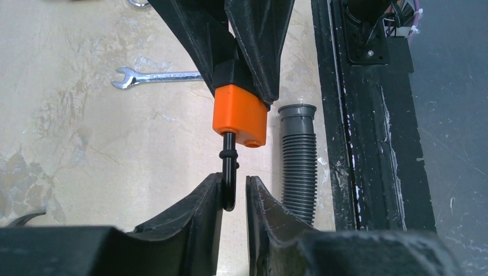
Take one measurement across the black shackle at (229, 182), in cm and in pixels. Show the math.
Real span ≈ 4.3 cm
Edge pixels: (227, 132), (231, 210)
Span in the image = √((231 − 227)² + (210 − 132)²) = 78 px
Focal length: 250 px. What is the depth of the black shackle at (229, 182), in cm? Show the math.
Distance from the camera = focal length × real span ÷ span in the image = 250 × 4.3 ÷ 78 = 13.8 cm
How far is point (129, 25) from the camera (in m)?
0.395
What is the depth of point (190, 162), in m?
0.353
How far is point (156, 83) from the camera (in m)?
0.376
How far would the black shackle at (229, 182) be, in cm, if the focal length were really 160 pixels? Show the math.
Distance from the camera = focal length × real span ÷ span in the image = 160 × 4.3 ÷ 78 = 8.8 cm
